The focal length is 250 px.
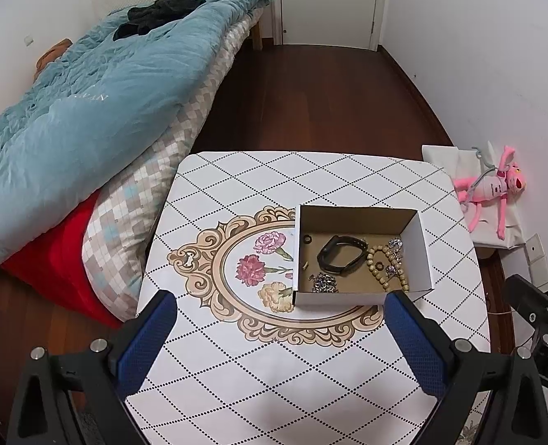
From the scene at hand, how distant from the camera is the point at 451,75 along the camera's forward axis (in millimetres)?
869

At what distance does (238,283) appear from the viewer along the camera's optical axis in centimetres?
34.9

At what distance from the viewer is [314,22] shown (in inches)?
62.60

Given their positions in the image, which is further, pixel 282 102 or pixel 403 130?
pixel 282 102

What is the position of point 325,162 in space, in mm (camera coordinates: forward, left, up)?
(459, -96, 113)

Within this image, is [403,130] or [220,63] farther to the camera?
[403,130]

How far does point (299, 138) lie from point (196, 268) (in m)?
0.930

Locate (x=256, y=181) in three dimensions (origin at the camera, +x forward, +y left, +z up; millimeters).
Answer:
(442, 31, 72)

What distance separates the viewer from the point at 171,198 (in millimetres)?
431

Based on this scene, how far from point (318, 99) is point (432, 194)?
1.111 metres

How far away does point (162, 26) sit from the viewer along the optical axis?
0.864m

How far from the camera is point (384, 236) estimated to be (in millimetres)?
372

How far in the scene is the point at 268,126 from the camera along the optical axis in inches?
46.92

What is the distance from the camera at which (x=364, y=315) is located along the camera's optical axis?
315 millimetres

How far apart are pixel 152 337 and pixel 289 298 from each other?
0.266 meters

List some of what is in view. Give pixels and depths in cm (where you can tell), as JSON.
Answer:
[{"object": "small dark ring", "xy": [307, 240]}, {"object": "black band", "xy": [340, 255]}, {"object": "desk", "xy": [260, 375], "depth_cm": 28.2}, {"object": "little cardboard box", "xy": [359, 300], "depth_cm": 29.5}]

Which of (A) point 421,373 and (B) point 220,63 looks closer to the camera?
(A) point 421,373

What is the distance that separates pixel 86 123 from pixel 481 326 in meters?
0.754
